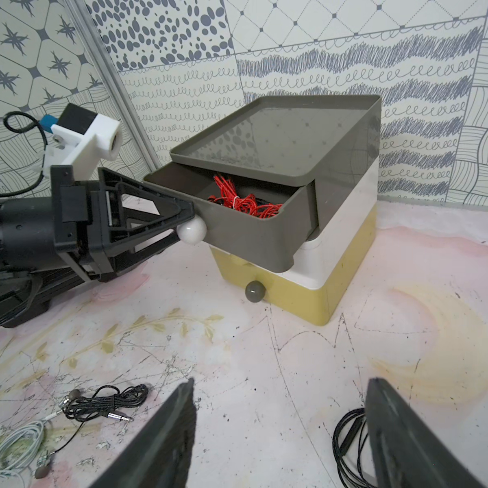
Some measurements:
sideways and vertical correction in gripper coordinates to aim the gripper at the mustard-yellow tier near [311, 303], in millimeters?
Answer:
38 to the right; 135 down
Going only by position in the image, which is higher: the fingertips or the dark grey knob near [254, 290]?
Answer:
the dark grey knob near [254, 290]
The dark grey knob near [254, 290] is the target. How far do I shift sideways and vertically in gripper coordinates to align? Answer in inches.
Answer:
1.5 to the left; 5.6 down
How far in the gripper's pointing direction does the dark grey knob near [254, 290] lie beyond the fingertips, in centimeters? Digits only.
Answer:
24.7
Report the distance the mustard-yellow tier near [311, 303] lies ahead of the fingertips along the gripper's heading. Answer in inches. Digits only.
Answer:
8.3
